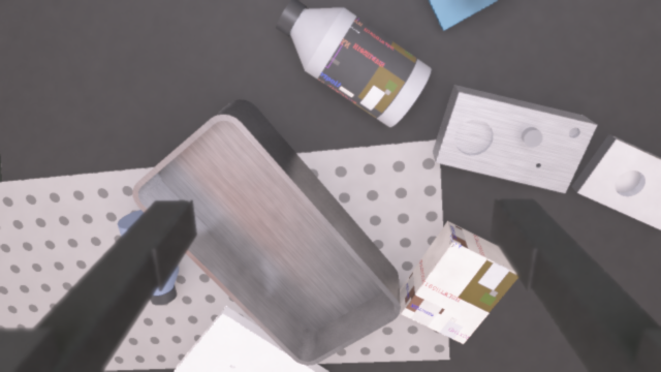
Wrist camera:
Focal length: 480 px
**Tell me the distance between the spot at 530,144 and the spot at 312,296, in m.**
0.294

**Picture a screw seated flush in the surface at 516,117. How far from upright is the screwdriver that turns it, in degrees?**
0

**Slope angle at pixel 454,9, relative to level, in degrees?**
0

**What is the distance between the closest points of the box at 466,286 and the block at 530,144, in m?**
0.071

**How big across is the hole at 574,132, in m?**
0.010

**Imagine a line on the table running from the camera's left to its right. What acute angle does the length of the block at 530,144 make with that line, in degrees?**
12

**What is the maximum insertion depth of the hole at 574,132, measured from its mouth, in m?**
0.005

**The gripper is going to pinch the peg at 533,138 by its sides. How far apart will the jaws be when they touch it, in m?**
0.016

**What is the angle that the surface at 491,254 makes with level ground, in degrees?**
89

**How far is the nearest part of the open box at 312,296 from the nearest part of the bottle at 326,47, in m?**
0.070

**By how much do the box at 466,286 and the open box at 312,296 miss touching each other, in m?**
0.007

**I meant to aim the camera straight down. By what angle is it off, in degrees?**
24

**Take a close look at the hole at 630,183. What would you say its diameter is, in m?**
0.028

